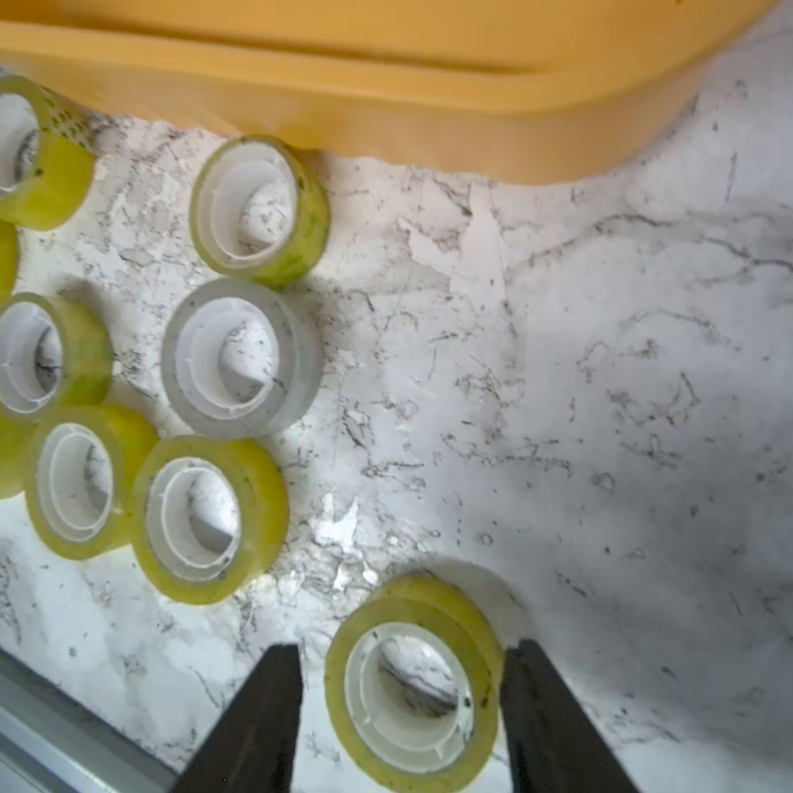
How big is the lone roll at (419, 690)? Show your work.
Actual size ≈ 5.0 cm
Edge pixels: (352, 758), (488, 622)
Size in the image = sqrt((488 - 352)^2 + (758 - 622)^2) = 192 px
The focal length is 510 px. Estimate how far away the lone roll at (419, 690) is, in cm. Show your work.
Depth = focal length * actual size / size in the image = 510 * 5.0 / 192 = 13.3 cm
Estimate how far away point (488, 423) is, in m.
0.147
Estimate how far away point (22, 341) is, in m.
0.189
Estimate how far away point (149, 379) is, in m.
0.184
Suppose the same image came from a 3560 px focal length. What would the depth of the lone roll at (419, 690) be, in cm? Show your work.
Depth = focal length * actual size / size in the image = 3560 * 5.0 / 192 = 92.7 cm
